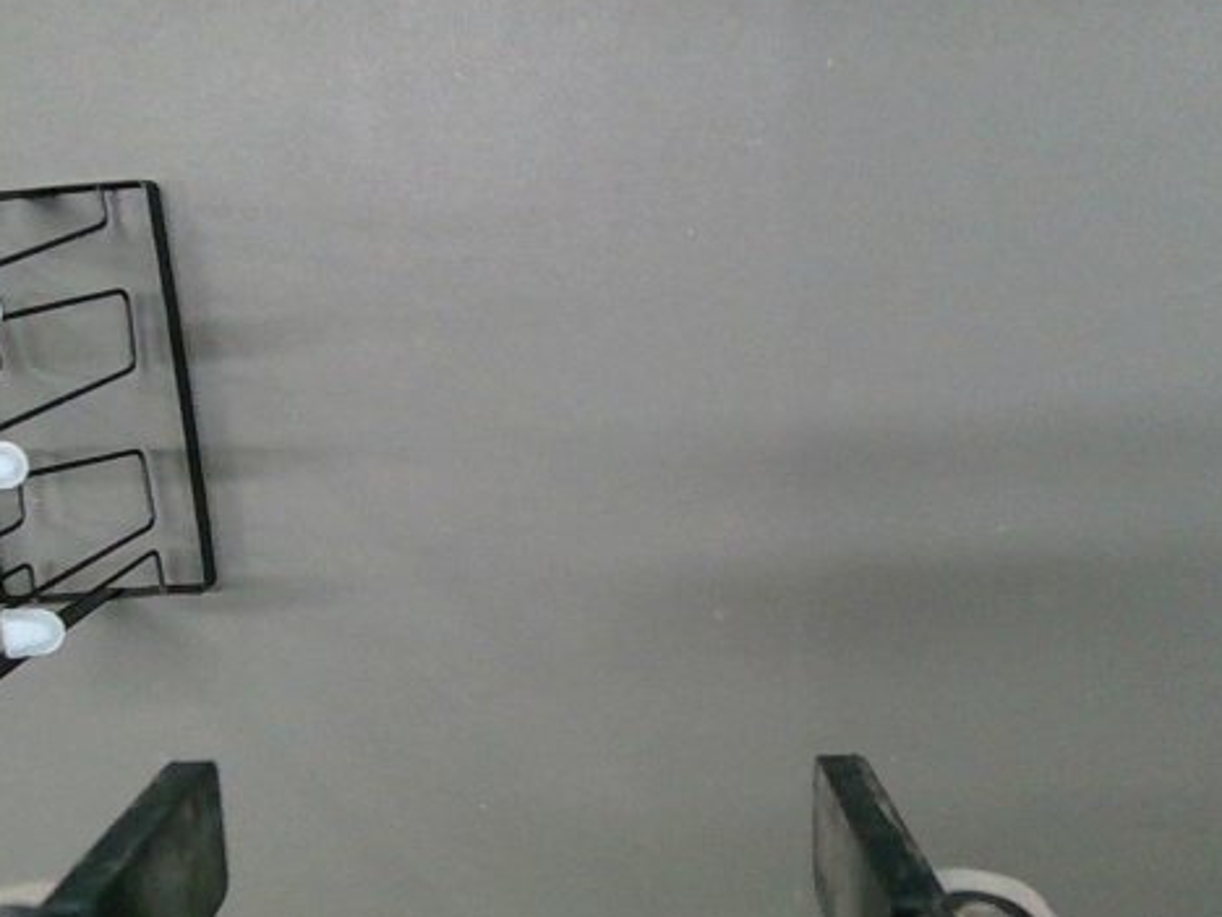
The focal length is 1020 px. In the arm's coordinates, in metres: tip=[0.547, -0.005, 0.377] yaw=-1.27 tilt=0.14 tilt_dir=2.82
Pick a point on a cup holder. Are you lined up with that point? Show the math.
Cup holder: at (168, 393)
Where the gripper would land: (623, 417)
Error right in the image ≈ -0.246 m
Error up in the image ≈ 0.014 m
Image right, in the arm's axes = (cos(yaw), sin(yaw)) = (cos(-1.27), sin(-1.27)) = (0.296, -0.955)
Image up, in the arm's axes = (-sin(yaw), cos(yaw)) = (0.955, 0.296)
Move = error right * image right + error up * image up = -0.246 * (0.296, -0.955) + 0.014 * (0.955, 0.296) = (-0.059, 0.239) m
Target = tip + move = (0.547, -0.005) + (-0.059, 0.239) = (0.488, 0.234) m
Length of the move = sqrt((-0.059)^2 + 0.239^2) = 0.246 m
Lined up (within 0.02 m)? 0.246 >= 0.02, so no
